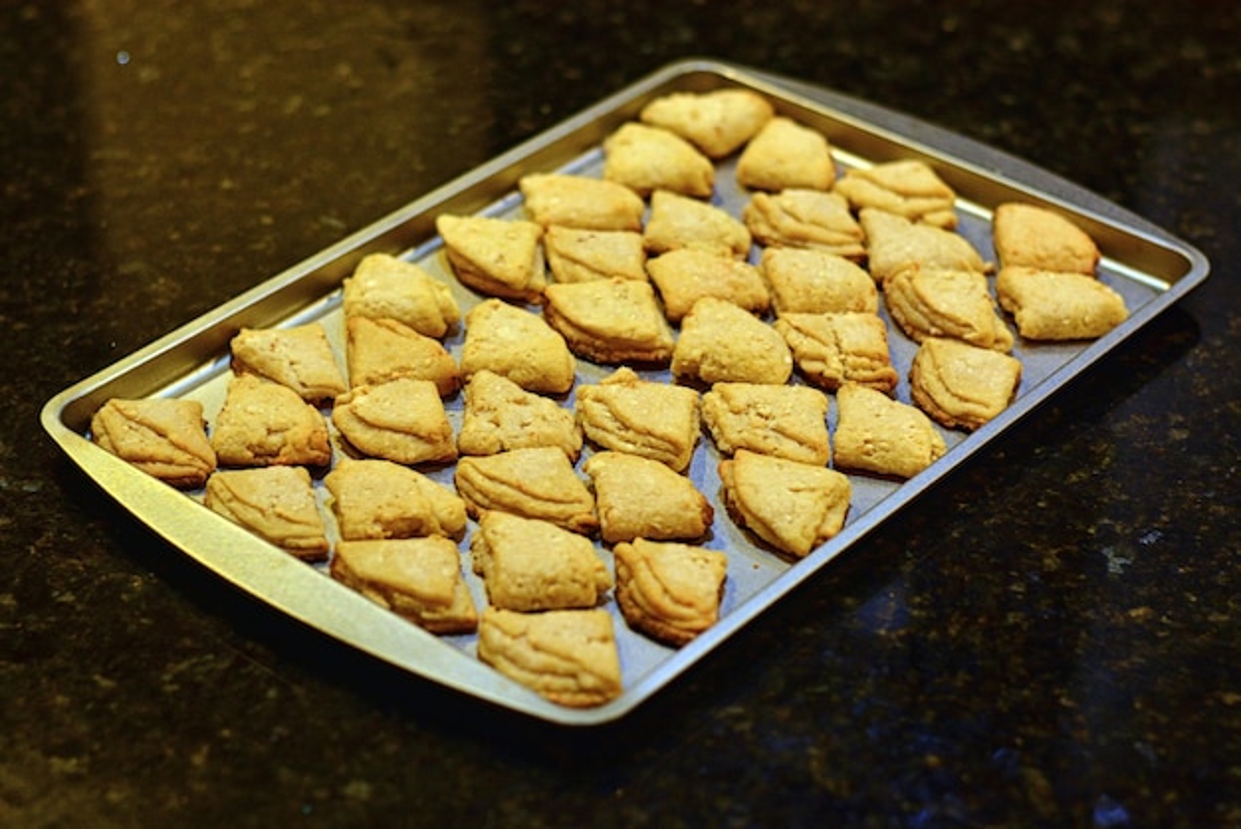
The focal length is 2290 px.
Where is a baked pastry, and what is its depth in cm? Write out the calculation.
Pixel: (411, 580)
Edge pixels: (336, 550), (476, 611)
Apparent size = √((476 - 336)² + (611 - 550)²) = 153 px
Physical size ≈ 5.6 cm
Depth = focal length × physical size / apparent size = 2290 × 5.6 / 153 = 83.8 cm
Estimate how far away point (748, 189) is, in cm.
109.7
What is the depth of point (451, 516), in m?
0.873
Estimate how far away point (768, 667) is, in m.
0.839
